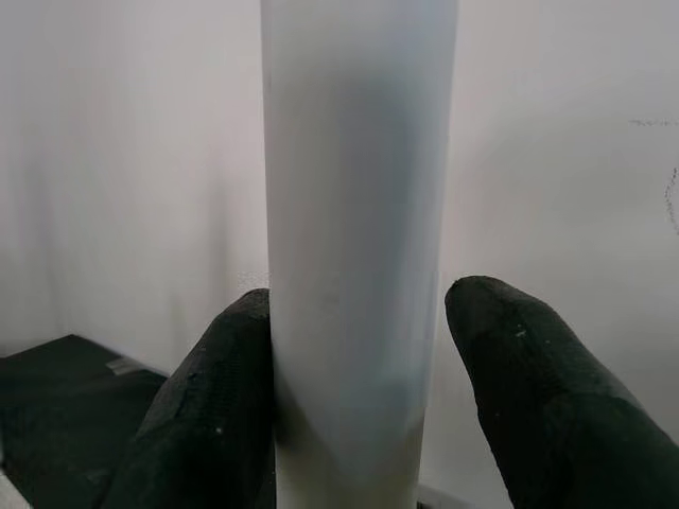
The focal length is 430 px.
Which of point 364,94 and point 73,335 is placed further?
point 73,335

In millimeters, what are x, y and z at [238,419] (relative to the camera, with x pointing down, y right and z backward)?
(24, -15, -62)

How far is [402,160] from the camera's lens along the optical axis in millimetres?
65

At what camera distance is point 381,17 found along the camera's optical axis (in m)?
0.060

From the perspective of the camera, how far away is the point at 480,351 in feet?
0.248

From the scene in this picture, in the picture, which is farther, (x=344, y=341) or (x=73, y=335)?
(x=73, y=335)

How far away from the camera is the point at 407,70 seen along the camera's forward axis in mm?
63

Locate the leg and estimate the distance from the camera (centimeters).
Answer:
(355, 212), 6.6 centimeters

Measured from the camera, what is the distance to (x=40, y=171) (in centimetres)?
80.3

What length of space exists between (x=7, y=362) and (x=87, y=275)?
252mm

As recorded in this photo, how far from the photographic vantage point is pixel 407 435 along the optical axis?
8.0cm

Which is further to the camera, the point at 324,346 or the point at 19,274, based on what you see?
the point at 19,274

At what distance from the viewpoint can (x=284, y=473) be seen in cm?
8.1

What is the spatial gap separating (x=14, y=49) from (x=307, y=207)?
1019 mm

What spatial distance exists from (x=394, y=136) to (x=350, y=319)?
29mm

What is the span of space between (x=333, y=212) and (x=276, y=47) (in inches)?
1.04

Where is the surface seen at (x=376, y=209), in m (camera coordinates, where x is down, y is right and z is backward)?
(-0.007, 0.005, -0.066)

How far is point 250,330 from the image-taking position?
0.076 metres
